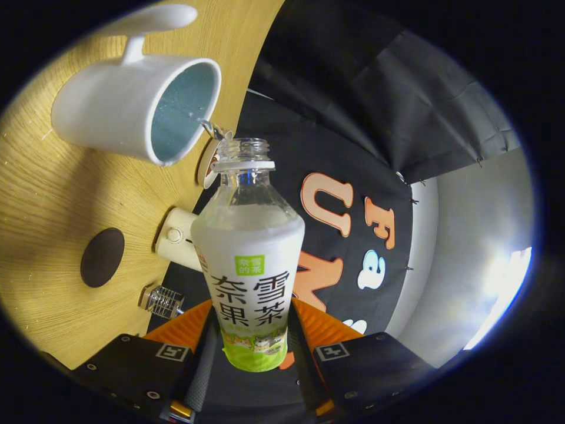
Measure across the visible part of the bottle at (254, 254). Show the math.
Real size ≈ 5.0 cm
Endpoints: (195, 246), (297, 261)
Apparent size = √((297 − 195)² + (261 − 246)²) = 103 px
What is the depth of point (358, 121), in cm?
80.6
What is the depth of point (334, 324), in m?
0.091
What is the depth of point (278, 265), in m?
0.085
